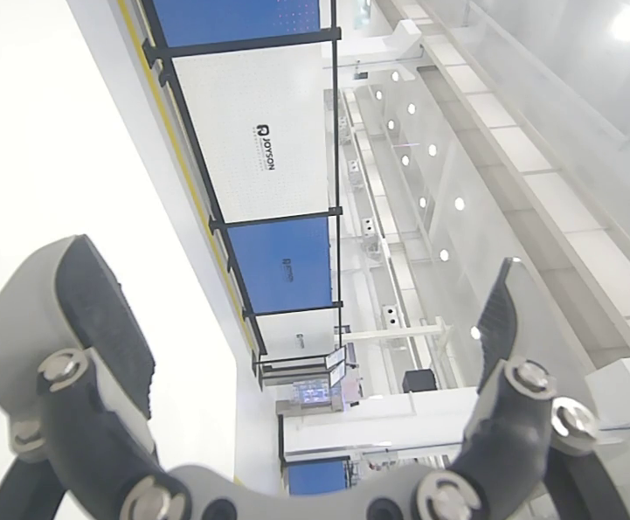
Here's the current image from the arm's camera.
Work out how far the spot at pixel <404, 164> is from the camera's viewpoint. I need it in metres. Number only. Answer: 8.213
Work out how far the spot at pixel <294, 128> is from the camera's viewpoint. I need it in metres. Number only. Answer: 2.396
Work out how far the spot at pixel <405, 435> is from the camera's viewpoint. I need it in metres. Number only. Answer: 4.929
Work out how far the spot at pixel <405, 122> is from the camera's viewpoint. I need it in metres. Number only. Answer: 7.915
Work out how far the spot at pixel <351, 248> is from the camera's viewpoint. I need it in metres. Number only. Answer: 7.688
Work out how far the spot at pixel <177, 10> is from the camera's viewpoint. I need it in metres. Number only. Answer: 1.983
